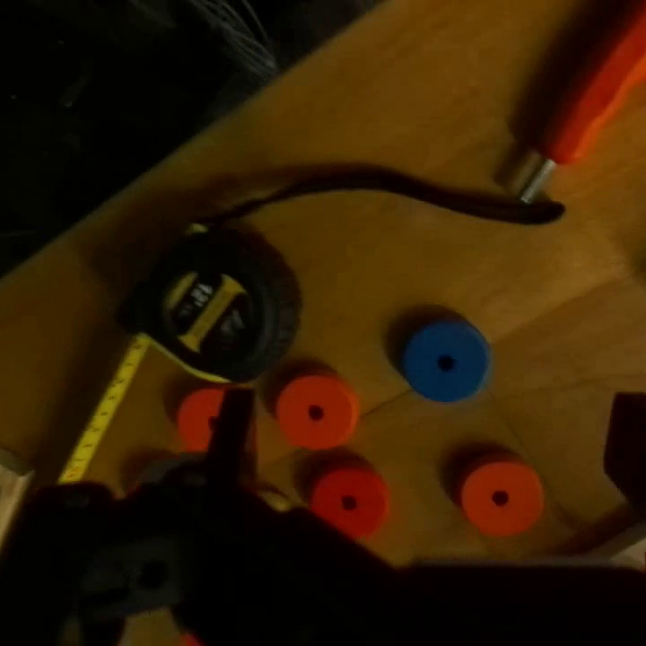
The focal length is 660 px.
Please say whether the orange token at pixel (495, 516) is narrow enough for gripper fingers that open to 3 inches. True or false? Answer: True
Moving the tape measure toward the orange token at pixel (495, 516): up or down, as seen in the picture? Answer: Down
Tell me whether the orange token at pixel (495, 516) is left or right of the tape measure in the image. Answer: Right
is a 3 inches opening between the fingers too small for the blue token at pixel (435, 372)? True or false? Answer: False
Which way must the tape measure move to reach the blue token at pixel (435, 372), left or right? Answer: Right
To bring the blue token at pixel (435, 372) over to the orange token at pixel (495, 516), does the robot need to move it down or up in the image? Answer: Down
